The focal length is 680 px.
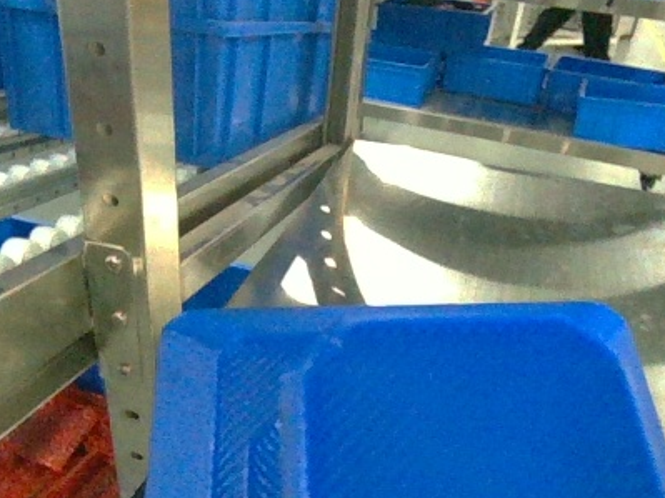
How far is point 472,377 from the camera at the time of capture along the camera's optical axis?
6.7 centimetres

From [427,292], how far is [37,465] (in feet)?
2.06

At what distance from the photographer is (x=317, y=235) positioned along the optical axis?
2.659 feet

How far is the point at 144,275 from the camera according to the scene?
1.577 ft

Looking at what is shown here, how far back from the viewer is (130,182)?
447mm

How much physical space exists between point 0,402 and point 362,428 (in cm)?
43.9

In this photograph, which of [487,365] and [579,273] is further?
[579,273]

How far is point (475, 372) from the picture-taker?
6.7 cm

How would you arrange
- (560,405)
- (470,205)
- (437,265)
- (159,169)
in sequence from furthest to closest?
1. (470,205)
2. (437,265)
3. (159,169)
4. (560,405)

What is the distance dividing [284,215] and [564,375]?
0.77 m

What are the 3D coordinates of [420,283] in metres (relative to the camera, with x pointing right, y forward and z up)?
(0.095, 0.736, -0.039)

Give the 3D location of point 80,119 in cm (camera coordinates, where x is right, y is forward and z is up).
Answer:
(-16.2, 43.6, 8.3)

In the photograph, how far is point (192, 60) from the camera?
0.80 meters

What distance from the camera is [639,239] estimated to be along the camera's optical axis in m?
0.88

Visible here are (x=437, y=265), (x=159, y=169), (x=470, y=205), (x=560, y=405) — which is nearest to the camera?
(x=560, y=405)

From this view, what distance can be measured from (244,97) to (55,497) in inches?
23.18

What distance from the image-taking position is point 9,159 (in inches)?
35.34

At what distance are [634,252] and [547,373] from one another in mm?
856

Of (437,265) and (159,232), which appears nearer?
(159,232)

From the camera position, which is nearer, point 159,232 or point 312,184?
point 159,232

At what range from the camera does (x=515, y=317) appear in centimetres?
6.7

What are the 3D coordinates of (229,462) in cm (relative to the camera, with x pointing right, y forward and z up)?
(-1.1, 6.8, -2.2)

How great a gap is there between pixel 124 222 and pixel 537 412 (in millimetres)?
432
